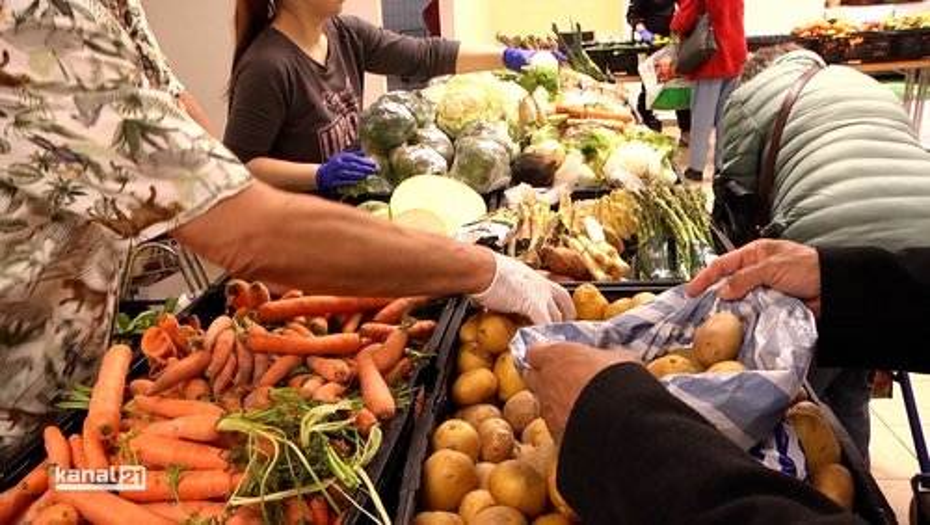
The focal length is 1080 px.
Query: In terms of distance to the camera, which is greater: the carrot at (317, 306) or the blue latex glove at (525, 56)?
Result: blue latex glove
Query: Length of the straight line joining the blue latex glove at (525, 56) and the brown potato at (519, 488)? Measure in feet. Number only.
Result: 6.7
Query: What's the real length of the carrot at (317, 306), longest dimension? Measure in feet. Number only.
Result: 0.6
